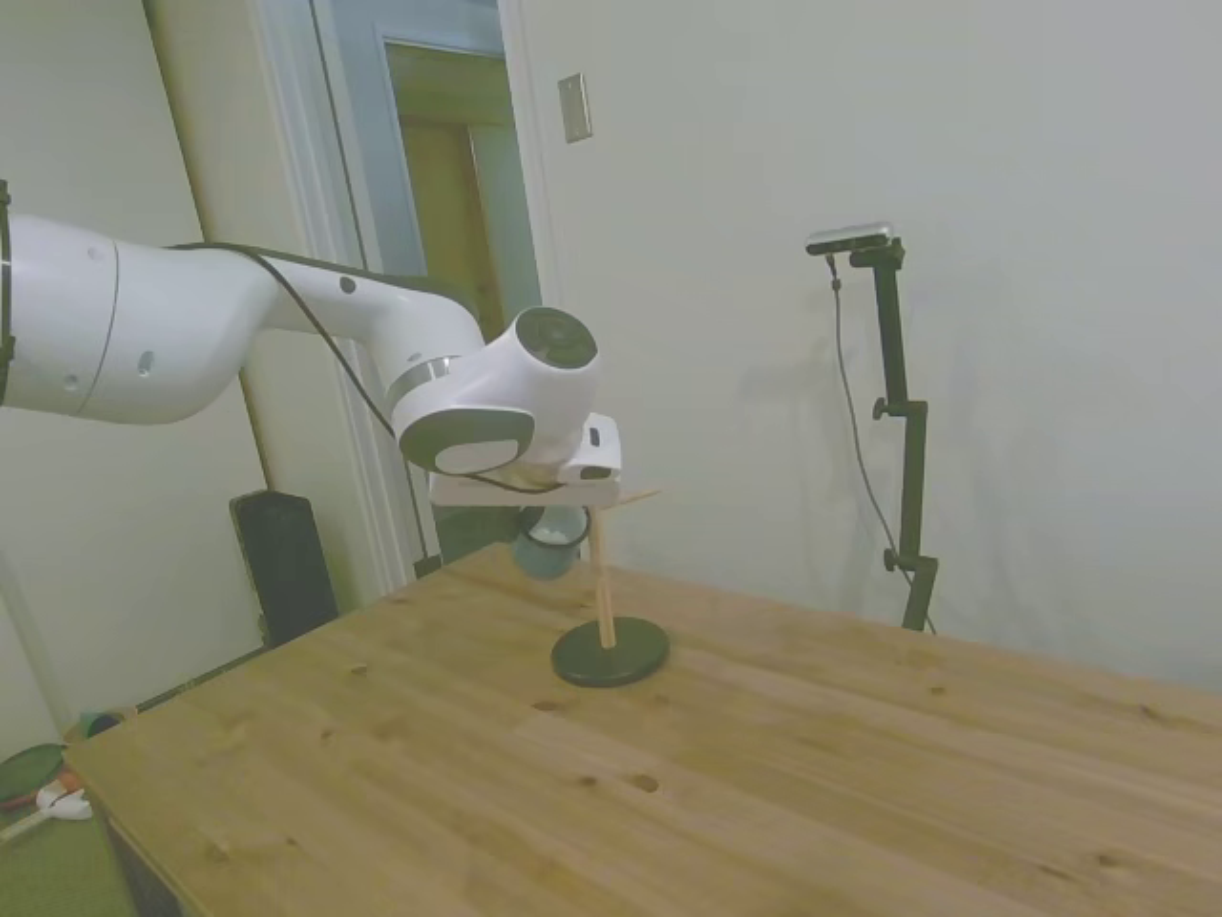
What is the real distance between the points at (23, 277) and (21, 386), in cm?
5.9
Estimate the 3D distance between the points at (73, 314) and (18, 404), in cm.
6.5
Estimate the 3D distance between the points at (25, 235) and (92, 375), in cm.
7.7
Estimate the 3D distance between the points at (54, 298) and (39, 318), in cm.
1.3
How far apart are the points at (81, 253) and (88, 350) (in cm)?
5.4
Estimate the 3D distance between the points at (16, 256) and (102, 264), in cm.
3.8
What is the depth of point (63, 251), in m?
0.41
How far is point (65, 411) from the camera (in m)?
0.43
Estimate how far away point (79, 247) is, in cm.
41.4
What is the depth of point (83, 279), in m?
0.41
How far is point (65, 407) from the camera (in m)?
0.43
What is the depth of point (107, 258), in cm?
42.2
